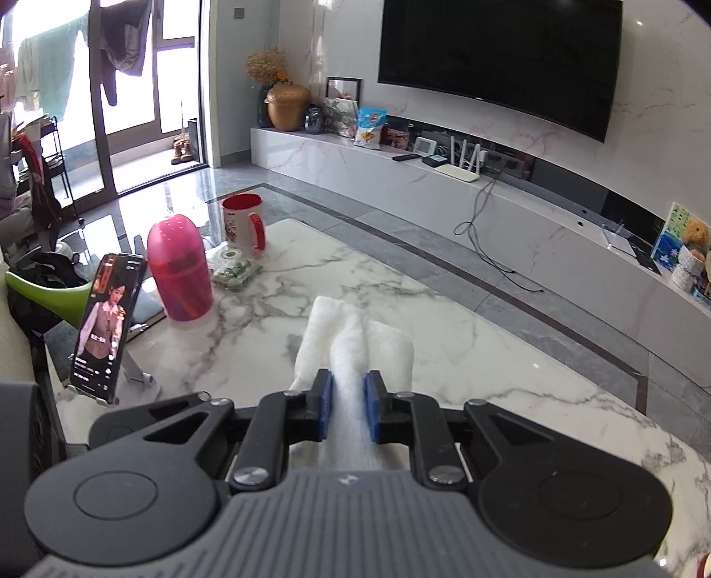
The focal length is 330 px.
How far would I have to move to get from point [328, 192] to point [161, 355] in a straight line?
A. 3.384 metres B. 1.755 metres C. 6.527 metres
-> B
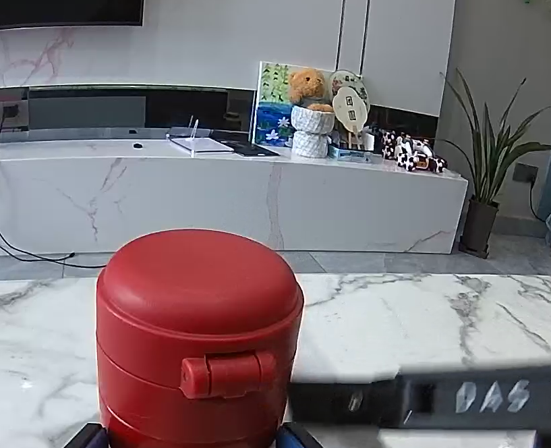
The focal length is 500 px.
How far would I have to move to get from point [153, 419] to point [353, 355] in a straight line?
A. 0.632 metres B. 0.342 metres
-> B
